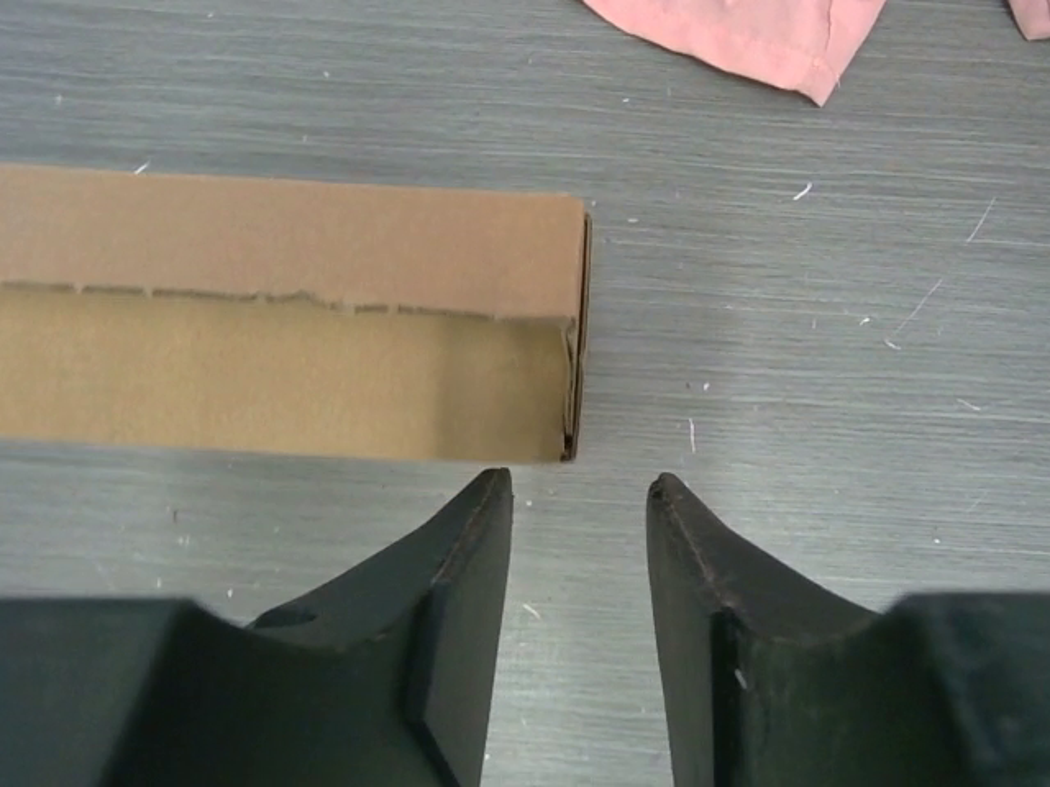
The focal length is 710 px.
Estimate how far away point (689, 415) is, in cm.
34.8
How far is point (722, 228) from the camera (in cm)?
35.7
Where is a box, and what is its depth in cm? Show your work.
Pixel: (145, 310)
Opposite edges: (232, 449), (247, 179)
Size in the image = √((247 − 232)² + (449 − 179)²) = 270 px
Real size ≈ 6.2 cm
Distance from the camera = focal length × real size ÷ size in the image = 710 × 6.2 ÷ 270 = 16.3 cm
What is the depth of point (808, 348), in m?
0.352
